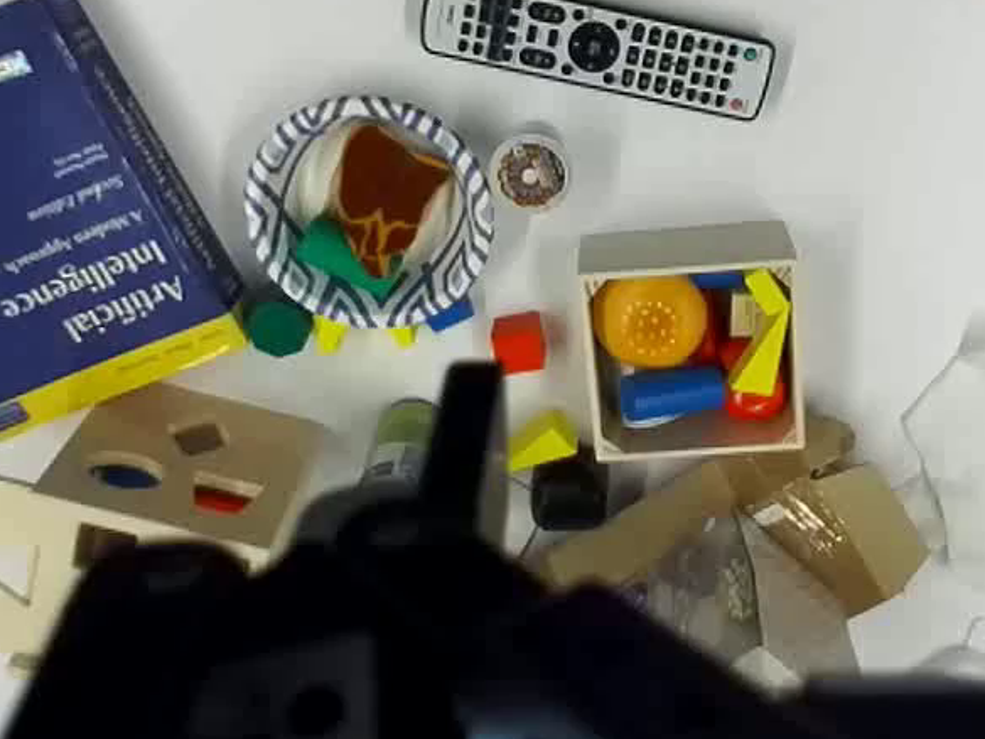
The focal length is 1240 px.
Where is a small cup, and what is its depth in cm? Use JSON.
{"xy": [532, 171], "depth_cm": 74.2}
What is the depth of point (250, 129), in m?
0.767
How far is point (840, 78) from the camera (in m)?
0.756
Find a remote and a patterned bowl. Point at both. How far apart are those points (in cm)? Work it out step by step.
Remote: pixel (594, 46), depth ≈ 73.7 cm
Patterned bowl: pixel (279, 161), depth ≈ 74.9 cm
Difference in the image plane ≈ 20.3 cm
Depth difference = 74.9 - 73.7 = 1.2 cm
Straight-line distance = √(difference in the image plane² + depth difference²) = √(20.3² + 1.2²) = 20.3 cm
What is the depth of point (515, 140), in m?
0.729
